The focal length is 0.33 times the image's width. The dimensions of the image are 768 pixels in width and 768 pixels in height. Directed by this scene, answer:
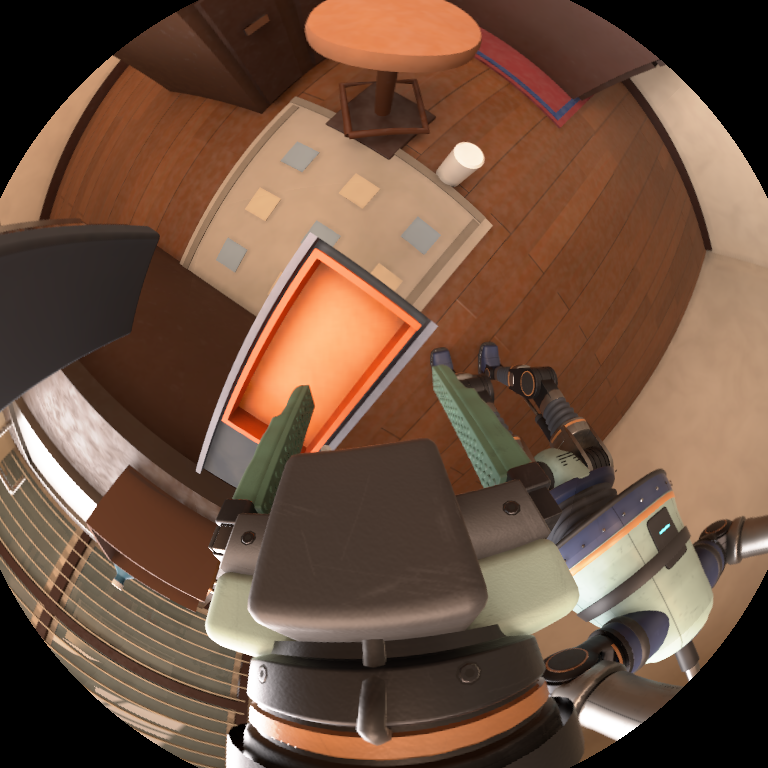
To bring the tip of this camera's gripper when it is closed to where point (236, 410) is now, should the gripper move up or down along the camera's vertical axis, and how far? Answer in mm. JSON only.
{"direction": "down", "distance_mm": 23}

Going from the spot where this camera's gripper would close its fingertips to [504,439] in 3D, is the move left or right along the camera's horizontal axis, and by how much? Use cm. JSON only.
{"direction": "right", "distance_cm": 5.4}

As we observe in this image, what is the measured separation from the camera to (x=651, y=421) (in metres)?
1.276

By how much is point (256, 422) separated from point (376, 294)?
0.162m

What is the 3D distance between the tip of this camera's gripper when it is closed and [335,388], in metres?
0.061

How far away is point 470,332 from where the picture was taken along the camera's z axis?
118.8cm

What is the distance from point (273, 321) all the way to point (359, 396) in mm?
86

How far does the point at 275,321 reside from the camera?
0.547ft

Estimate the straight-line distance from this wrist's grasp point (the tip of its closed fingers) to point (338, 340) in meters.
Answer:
0.057

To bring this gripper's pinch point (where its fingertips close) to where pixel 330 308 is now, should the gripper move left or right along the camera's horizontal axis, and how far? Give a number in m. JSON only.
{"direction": "left", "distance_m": 0.033}

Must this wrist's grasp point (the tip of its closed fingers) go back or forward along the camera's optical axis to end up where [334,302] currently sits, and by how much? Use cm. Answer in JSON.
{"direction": "forward", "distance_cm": 2.0}

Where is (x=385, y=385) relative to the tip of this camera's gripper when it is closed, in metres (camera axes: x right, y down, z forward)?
(0.009, 0.000, 0.047)

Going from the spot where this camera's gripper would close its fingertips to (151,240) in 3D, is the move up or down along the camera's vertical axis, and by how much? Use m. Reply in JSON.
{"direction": "up", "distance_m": 0.134}

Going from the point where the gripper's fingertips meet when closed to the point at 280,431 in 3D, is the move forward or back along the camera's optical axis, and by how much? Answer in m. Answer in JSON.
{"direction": "back", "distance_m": 0.053}

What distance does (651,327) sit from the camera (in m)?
1.216

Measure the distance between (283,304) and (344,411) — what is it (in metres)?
0.095

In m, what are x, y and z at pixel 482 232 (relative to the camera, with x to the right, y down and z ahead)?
(0.444, -0.684, 0.962)

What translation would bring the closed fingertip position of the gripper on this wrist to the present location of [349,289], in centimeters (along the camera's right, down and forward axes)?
(-1.8, -7.3, 1.7)

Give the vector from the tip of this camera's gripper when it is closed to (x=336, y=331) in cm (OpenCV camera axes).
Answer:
(-3.0, -4.3, 3.0)

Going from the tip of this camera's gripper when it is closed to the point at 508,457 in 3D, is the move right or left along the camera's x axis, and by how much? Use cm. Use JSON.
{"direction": "right", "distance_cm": 5.2}
